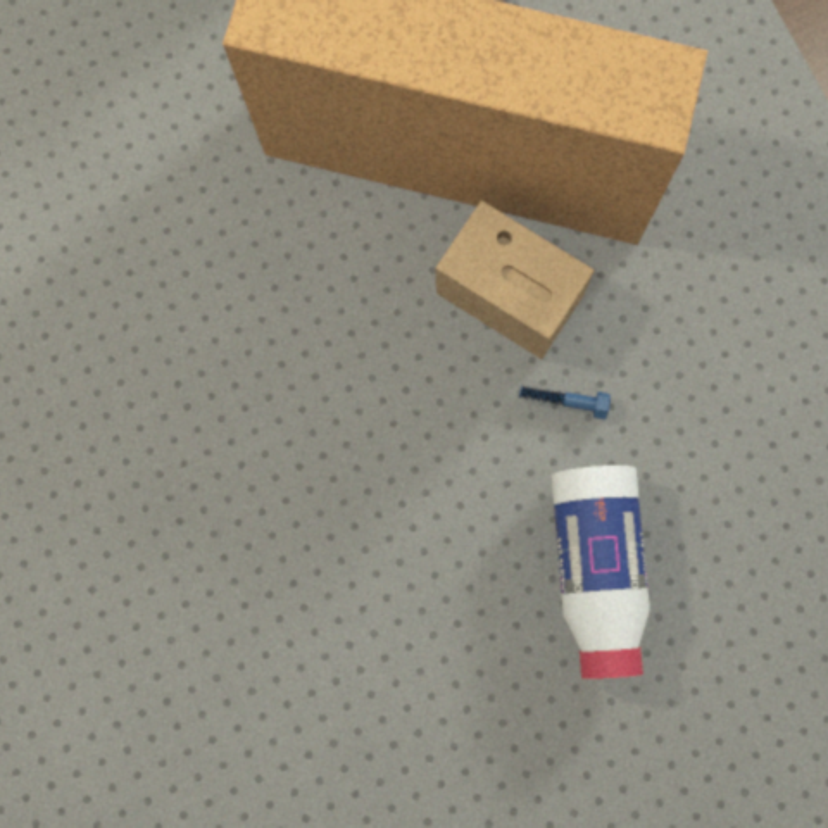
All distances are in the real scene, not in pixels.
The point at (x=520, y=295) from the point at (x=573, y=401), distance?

0.065 m.

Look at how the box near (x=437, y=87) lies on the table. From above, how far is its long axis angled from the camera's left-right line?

15 degrees.

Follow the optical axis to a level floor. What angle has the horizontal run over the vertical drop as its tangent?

11 degrees.

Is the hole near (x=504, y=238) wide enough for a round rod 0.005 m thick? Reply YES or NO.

YES.

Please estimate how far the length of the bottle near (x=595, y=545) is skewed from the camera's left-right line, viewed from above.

86 degrees.

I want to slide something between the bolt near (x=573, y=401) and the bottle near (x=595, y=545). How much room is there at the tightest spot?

0.029 m.

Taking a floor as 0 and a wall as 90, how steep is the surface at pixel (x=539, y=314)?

0 degrees.

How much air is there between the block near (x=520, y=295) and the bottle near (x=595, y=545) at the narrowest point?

0.064 m.

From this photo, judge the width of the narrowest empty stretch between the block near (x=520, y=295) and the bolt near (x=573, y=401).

0.015 m.

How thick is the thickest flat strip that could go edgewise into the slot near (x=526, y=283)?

0.008 m.

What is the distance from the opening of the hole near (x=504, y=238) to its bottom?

0.011 m.

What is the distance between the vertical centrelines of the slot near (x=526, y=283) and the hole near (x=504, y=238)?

0.026 m.

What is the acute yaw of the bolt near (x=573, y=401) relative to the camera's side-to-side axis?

10 degrees.

